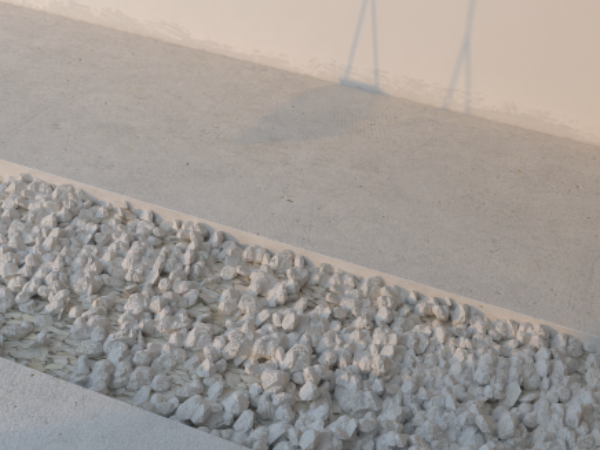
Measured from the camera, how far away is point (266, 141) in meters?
3.57

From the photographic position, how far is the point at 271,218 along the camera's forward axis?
3.14 metres

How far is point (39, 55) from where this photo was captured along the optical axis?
4.06 metres

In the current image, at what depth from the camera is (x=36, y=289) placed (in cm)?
281

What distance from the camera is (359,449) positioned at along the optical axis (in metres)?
2.38

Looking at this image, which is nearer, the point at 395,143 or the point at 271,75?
the point at 395,143

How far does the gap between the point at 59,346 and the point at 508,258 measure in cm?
113

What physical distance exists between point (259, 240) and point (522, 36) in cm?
116

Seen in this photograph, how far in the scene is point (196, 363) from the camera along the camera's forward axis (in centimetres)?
261

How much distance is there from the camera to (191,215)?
3123 millimetres

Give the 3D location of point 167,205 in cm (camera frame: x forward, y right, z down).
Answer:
(316, -34, -5)

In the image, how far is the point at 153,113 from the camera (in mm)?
3693

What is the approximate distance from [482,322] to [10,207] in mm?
1270

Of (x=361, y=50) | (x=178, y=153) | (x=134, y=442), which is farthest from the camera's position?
(x=361, y=50)

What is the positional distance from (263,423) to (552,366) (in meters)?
0.67

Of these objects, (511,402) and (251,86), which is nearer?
(511,402)

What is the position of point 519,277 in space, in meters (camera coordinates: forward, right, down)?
(2.95, 0.53, 0.13)

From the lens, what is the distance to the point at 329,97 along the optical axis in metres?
3.91

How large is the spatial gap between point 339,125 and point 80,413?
5.51 feet

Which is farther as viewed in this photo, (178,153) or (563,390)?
(178,153)

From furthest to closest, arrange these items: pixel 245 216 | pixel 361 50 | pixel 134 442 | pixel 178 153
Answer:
1. pixel 361 50
2. pixel 178 153
3. pixel 245 216
4. pixel 134 442

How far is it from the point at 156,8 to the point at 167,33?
91mm

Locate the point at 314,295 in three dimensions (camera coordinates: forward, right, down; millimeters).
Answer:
(2915, 35, 169)
